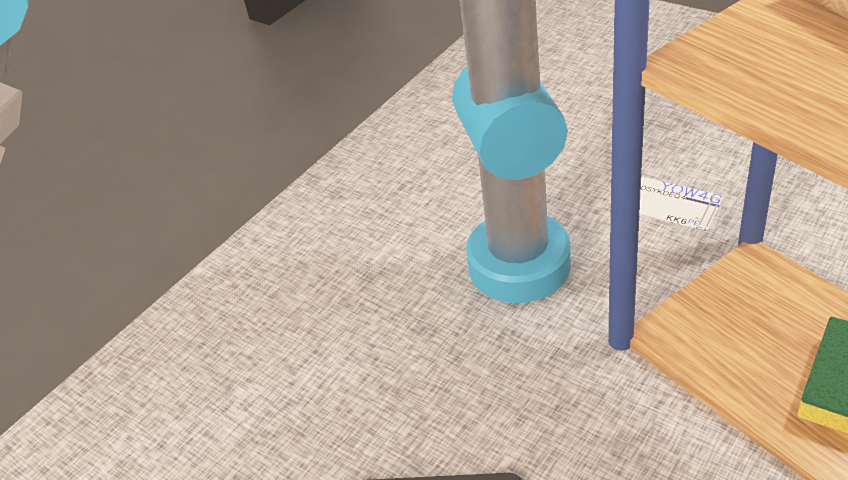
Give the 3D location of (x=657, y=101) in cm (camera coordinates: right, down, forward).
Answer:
(26.3, -15.6, 103.6)

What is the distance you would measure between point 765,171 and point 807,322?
0.132 m

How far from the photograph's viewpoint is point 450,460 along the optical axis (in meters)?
0.728

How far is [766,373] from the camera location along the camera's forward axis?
738mm

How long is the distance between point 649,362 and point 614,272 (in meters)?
0.098

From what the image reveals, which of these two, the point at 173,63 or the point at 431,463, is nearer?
the point at 431,463

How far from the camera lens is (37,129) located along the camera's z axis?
7.638 ft

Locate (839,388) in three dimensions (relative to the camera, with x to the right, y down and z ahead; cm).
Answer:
(31.1, 11.1, 69.0)

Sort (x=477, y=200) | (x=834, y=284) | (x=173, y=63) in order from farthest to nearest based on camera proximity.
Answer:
1. (x=173, y=63)
2. (x=477, y=200)
3. (x=834, y=284)

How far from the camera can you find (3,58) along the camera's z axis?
0.584m

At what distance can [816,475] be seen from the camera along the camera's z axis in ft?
2.193

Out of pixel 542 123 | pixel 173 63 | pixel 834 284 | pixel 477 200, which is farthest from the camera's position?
pixel 173 63

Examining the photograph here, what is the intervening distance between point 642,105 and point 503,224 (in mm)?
212

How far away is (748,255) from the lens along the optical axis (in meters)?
0.834

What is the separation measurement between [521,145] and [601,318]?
7.42 inches

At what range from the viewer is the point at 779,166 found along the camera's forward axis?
93.2 cm

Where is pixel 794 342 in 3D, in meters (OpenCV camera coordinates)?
(0.305, 0.084, 0.757)

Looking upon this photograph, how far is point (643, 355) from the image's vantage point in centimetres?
77.5

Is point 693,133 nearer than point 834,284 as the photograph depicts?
No

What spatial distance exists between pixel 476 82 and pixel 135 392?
409 mm

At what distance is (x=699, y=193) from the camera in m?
0.916

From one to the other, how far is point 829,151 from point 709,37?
13.6 cm
